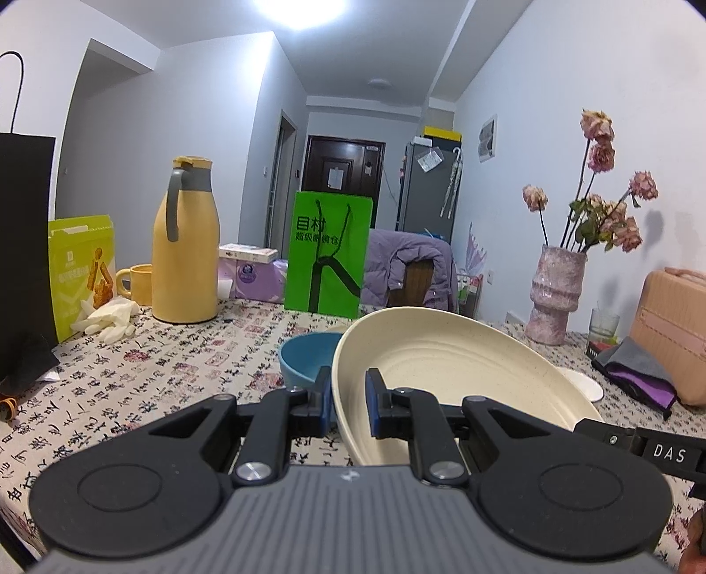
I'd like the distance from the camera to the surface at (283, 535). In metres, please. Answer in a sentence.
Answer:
The depth is 0.04 m.
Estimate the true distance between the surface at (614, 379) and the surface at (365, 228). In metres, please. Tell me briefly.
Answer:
Approximately 0.63 m.
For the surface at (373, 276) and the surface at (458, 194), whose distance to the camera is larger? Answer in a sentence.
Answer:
That's the surface at (458, 194).
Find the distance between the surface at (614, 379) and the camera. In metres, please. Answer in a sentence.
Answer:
Its depth is about 0.48 m.
